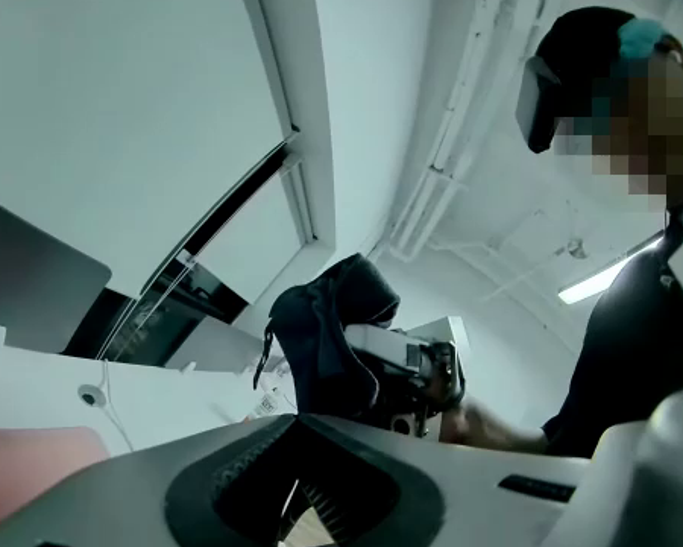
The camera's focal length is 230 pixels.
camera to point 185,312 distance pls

around 94.4 centimetres

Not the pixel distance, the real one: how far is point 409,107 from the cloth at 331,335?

around 160.9 centimetres

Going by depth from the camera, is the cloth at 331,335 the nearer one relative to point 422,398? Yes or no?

yes

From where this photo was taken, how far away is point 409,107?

around 128.6 centimetres

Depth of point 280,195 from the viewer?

around 104.2 centimetres

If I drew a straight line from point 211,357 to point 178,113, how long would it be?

around 83.5 centimetres

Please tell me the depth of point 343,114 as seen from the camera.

around 79.2 centimetres

